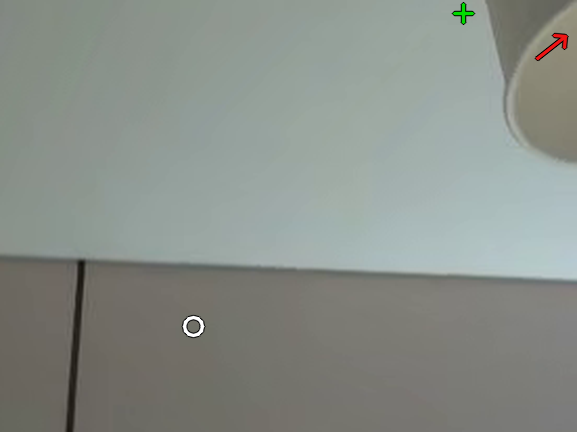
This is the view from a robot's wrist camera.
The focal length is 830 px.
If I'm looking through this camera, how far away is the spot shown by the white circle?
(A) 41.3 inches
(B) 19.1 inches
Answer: B
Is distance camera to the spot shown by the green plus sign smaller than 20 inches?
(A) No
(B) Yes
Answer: B
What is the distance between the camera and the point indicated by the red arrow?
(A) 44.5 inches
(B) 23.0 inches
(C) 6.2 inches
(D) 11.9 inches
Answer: D
